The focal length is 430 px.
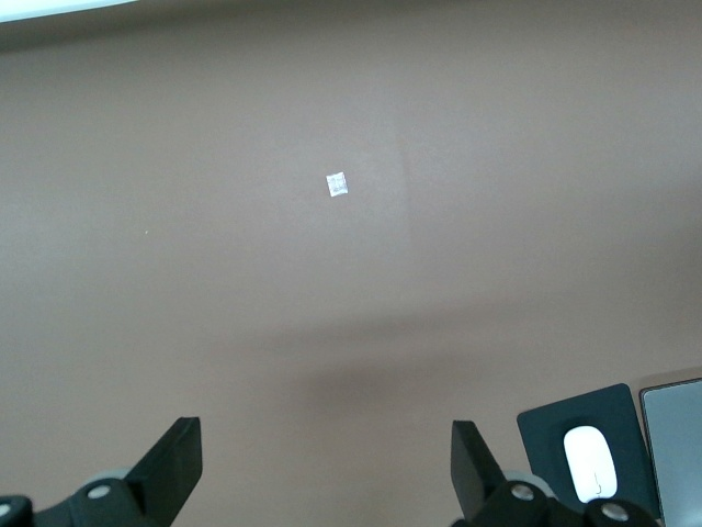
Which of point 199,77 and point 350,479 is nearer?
point 199,77

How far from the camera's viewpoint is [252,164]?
0.588 meters

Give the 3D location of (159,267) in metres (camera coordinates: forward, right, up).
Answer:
(0.604, -0.278, 0.001)

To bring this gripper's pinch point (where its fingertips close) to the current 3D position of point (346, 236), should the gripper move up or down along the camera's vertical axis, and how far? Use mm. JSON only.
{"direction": "up", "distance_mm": 106}

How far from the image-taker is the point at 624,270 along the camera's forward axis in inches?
22.75

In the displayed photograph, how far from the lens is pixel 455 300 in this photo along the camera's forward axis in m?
0.591

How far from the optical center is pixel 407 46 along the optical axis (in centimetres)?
56.6

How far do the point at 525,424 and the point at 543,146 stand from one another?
38.7cm

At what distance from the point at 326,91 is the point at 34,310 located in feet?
1.726

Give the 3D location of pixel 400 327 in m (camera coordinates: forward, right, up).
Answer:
(0.598, 0.065, -0.083)

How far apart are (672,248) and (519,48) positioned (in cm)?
34.1

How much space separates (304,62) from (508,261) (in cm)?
38.9

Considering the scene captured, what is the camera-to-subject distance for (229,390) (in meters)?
0.614

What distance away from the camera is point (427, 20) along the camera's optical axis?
0.562m

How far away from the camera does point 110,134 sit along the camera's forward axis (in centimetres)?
59.2

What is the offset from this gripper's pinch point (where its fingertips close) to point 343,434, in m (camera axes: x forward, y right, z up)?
(0.449, -0.005, -0.177)

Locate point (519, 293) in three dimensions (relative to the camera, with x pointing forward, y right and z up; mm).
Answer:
(587, 228, -35)

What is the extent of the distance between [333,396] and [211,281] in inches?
9.46

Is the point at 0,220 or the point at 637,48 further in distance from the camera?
the point at 0,220

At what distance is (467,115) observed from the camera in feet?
1.871

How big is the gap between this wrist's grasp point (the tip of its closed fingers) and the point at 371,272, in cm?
43.4

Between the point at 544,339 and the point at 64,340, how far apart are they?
69.2 cm

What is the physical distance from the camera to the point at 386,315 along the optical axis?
597 mm

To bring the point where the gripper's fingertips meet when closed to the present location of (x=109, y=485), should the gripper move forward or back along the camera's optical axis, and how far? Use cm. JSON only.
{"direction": "back", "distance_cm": 5.7}
